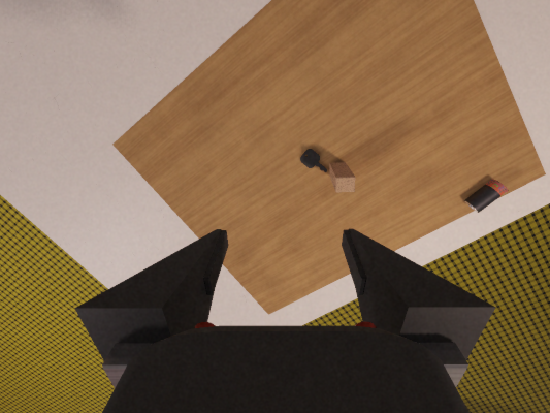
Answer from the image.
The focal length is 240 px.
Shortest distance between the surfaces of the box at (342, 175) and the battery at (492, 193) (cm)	19.5 cm
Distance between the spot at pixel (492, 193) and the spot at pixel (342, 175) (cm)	24.2 cm
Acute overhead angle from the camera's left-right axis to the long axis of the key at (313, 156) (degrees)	38°
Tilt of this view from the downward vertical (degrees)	25°
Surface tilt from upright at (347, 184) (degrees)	90°
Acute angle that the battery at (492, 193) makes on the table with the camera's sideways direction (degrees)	49°
